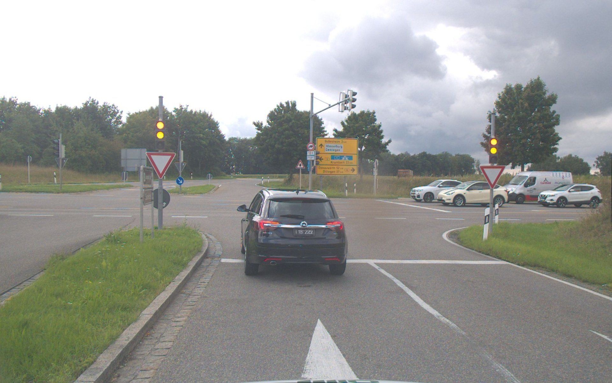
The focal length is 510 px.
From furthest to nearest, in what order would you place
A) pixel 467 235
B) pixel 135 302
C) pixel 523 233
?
pixel 523 233
pixel 467 235
pixel 135 302

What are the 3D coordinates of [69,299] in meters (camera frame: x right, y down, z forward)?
(-2.91, 1.27, 6.21)

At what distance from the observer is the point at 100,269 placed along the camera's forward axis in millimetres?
7696

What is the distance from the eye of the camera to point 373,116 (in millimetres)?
57589

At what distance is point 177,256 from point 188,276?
115 cm

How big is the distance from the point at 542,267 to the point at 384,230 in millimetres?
7857

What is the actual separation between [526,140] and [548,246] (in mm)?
38418

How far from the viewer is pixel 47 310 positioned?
5.61m

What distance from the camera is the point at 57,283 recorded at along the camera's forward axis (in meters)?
6.90

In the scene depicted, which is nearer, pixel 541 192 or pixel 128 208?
pixel 128 208

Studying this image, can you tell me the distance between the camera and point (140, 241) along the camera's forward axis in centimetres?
1179

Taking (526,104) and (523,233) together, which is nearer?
(523,233)

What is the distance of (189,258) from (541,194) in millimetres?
32593

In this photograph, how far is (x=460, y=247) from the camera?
13918 mm

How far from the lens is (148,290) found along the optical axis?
680cm

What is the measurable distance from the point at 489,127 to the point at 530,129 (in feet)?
13.4

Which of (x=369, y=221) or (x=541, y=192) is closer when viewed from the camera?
(x=369, y=221)

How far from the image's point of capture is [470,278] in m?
9.05

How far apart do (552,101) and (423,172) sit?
14433 millimetres

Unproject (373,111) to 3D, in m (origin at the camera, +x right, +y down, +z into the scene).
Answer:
(7.00, -8.24, 57.78)

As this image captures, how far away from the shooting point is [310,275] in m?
8.97

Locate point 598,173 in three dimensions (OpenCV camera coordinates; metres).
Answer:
(35.25, -1.77, 63.06)

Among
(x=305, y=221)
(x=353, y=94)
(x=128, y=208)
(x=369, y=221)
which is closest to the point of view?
(x=305, y=221)
